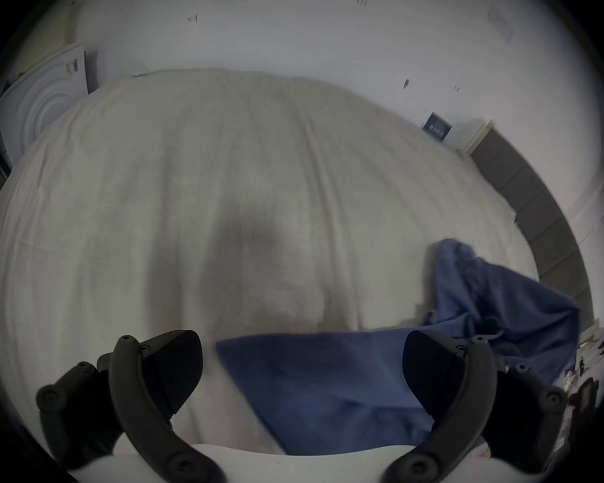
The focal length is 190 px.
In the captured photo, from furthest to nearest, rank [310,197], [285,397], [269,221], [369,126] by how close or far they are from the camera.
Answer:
[369,126]
[310,197]
[269,221]
[285,397]

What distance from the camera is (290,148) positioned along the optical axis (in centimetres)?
23.3

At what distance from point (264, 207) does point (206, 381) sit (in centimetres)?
14.7

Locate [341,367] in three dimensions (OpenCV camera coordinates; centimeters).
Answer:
(2.8, 8.7, 11.0)

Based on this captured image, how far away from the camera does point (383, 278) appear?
168 mm

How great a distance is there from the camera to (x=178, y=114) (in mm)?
226

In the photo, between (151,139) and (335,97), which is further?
(335,97)

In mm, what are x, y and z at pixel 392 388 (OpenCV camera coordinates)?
(71, 115, 106)

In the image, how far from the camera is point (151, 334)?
90mm

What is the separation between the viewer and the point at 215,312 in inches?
4.44

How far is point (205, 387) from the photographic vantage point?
0.085 metres

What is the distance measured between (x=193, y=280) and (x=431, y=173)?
0.493 meters

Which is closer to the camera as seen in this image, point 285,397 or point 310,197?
point 285,397

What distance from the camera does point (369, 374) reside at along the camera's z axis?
109 mm

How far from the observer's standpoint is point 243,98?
30.8 cm

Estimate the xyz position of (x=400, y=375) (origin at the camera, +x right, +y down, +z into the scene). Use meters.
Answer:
(0.080, 0.109, 0.115)

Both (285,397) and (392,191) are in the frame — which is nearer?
(285,397)

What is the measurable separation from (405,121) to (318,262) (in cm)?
85.7

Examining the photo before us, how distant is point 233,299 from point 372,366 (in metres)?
0.113

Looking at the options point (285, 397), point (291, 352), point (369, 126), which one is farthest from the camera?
point (369, 126)

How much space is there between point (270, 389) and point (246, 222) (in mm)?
128

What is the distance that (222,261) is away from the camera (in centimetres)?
13.3

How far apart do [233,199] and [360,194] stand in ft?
0.489
